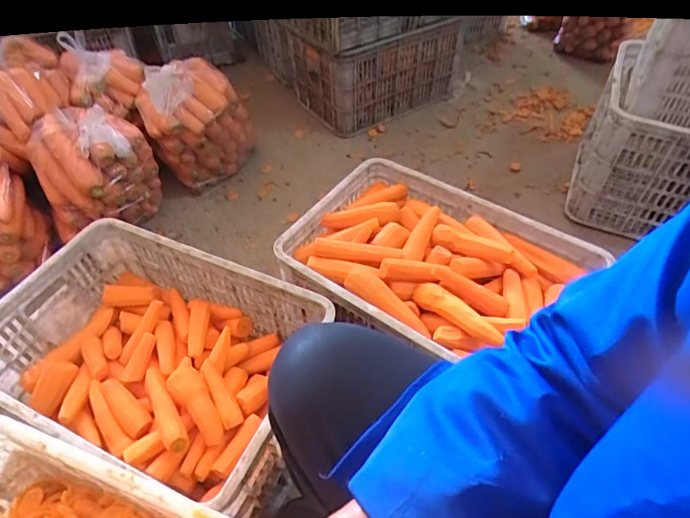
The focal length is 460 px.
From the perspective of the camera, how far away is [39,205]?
3.870 feet

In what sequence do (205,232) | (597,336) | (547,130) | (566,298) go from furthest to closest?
(547,130) > (205,232) > (566,298) > (597,336)

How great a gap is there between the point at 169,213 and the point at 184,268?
0.505m

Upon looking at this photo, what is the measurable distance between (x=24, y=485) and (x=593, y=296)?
2.603 feet

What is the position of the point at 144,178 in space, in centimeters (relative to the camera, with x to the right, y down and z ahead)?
(-54.1, -21.8, 124.8)

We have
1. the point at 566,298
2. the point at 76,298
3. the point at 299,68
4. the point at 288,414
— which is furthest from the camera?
the point at 299,68

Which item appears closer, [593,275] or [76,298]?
[593,275]

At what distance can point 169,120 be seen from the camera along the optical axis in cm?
122.9

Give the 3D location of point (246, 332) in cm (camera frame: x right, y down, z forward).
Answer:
(-19.0, 14.1, 89.2)

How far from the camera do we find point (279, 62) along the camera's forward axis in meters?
2.016

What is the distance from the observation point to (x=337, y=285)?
76.2 cm

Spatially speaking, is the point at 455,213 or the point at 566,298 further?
the point at 455,213

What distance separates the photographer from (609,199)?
1.146m

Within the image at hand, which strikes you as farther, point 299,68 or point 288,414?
point 299,68

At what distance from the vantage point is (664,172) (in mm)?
1026

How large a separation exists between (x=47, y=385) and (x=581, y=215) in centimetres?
124.9

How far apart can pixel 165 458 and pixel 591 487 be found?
2.135ft

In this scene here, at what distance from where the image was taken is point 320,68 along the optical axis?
5.585ft

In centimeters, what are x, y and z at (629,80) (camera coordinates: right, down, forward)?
(62.8, -39.5, 102.1)

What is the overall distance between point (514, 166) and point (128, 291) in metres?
1.156

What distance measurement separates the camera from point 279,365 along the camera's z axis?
1.380 feet

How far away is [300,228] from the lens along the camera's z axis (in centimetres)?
88.4

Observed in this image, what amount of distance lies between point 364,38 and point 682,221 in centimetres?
162.5
